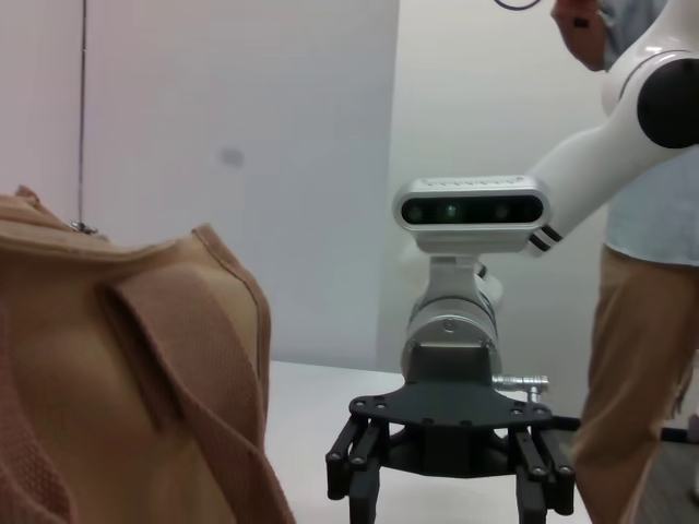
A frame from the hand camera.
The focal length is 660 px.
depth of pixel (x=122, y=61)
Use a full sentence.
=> The camera is separated from pixel (x=122, y=61) by 90 cm.
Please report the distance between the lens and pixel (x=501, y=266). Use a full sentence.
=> Relative to the camera, pixel (x=501, y=266) sits at a depth of 224 cm.
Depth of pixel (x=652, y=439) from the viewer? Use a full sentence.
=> The range from the camera to pixel (x=652, y=439) is 115 cm.
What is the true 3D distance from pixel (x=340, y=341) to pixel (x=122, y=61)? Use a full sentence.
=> The real-world distance between pixel (x=340, y=341) and pixel (x=122, y=61) is approximately 49 cm.
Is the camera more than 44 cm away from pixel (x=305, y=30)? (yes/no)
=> yes
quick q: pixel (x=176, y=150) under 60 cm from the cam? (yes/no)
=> no
